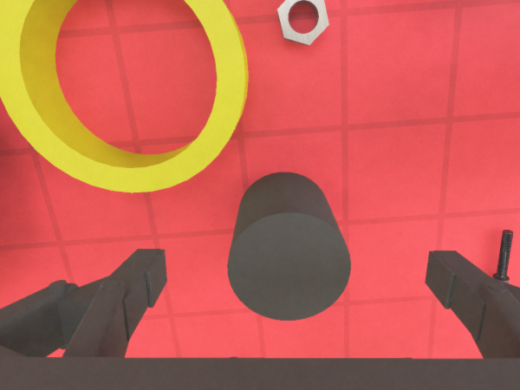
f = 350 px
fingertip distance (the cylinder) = 0.7 centimetres
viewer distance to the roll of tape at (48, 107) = 15.0 centimetres
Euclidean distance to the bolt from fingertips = 12.6 centimetres
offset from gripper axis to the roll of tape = left 10.4 centimetres / up 5.6 centimetres
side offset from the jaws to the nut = right 0.9 centimetres
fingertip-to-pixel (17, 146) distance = 14.6 centimetres
